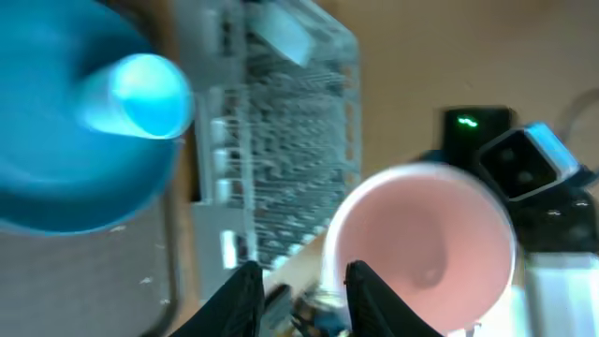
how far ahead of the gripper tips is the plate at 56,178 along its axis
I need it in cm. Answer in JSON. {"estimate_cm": 17}
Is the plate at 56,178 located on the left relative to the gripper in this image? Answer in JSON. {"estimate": true}
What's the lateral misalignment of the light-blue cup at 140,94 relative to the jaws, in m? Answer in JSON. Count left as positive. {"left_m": 0.15}
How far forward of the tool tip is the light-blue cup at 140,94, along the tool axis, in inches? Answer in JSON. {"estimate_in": 9}
